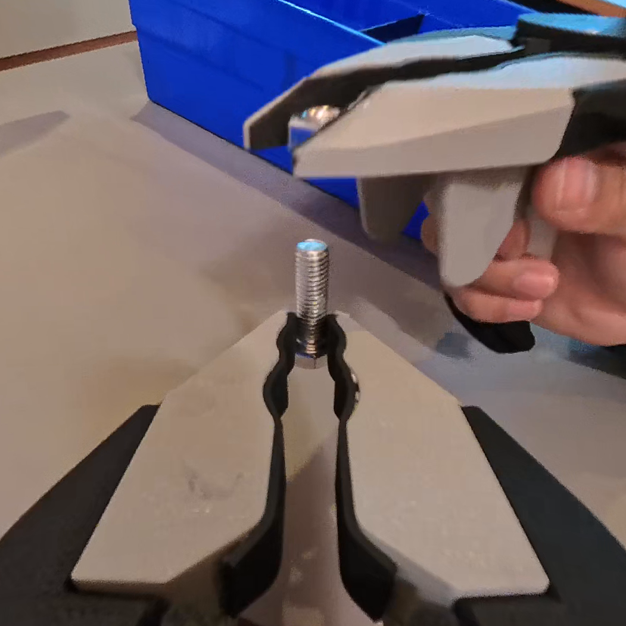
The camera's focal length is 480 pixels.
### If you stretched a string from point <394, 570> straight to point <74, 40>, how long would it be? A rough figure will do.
53 centimetres

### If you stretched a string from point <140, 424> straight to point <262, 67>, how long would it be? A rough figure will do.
29 centimetres

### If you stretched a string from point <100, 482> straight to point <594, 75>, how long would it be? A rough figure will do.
14 centimetres

